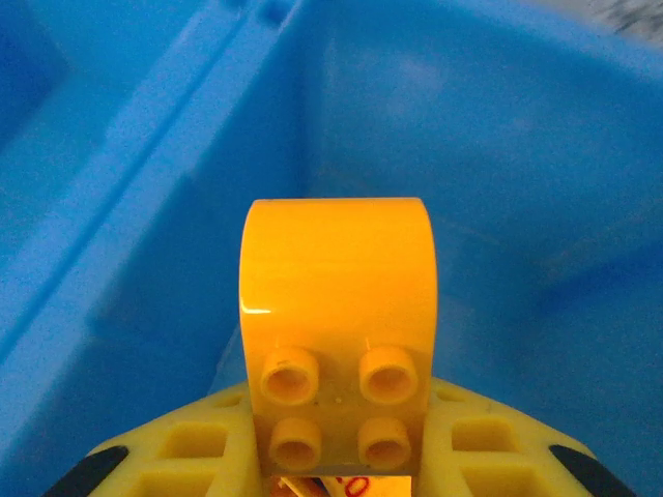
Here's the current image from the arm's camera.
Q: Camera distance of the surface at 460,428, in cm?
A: 7.0
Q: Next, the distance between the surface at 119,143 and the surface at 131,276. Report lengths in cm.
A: 3.0
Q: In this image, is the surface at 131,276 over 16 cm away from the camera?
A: Nope
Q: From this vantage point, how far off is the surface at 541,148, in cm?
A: 13.9
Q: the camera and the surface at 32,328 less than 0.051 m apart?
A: Nope
